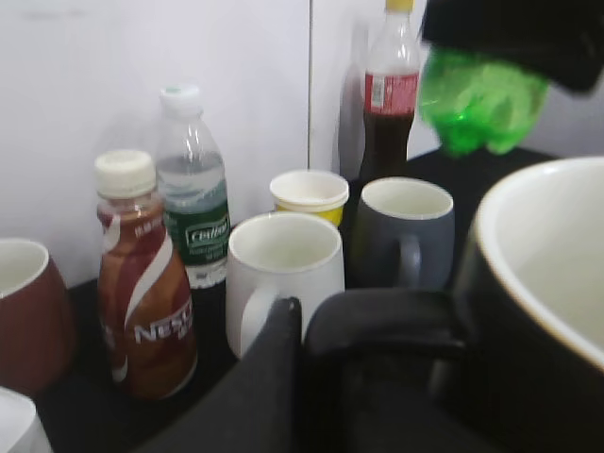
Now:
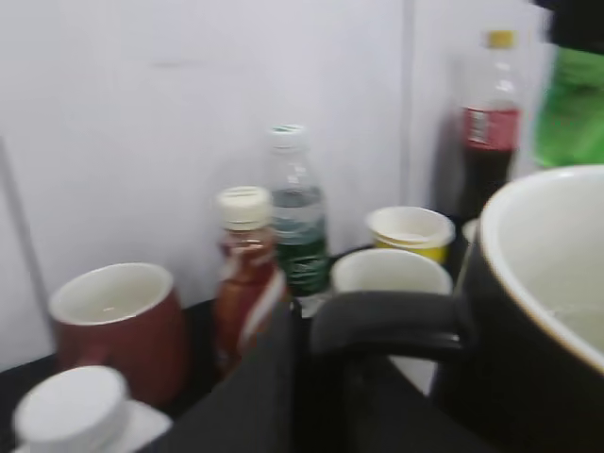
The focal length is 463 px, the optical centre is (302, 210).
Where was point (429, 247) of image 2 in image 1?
[328, 210]
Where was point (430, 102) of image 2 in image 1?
[332, 66]
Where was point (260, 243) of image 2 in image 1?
[145, 212]
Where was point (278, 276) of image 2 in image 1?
[167, 244]
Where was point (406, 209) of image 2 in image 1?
[307, 173]
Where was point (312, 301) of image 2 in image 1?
[212, 270]
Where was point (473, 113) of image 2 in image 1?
[373, 79]
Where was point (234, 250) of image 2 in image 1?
[114, 219]
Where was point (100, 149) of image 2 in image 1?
out of view
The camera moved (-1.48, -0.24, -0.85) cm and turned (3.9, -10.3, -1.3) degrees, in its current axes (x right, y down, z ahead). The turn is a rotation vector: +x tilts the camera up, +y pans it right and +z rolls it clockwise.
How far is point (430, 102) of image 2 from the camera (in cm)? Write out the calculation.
In image 1: (332, 66)
Lens distortion: small
Without the rotation = (332, 66) rotated by (-3.9, 10.3, 1.3) degrees = (419, 98)
Parallax in x = 419 − 430 = -11 px
Pixels from centre = 419 − 302 = 117 px
Depth = (focal length × move right − pixels from centre × move ahead) / parallax = (463 × (-1.48) − 117 × (-0.85)) / (-11) = (-685.24 − (-99.45)) / (-11) = -585.79 / (-11) = 53.3 cm
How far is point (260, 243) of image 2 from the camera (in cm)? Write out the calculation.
In image 1: (145, 212)
Lens distortion: small
Without the rotation = (145, 212) rotated by (-3.9, 10.3, 1.3) degrees = (233, 240)
Parallax in x = 233 − 260 = -27 px
Pixels from centre = 233 − 302 = -69 px
Depth = (focal length × move right − pixels from centre × move ahead) / parallax = (463 × (-1.48) − (-69) × (-0.85)) / (-27) = (-685.24 − 58.65) / (-27) = -743.89 / (-27) = 27.6 cm
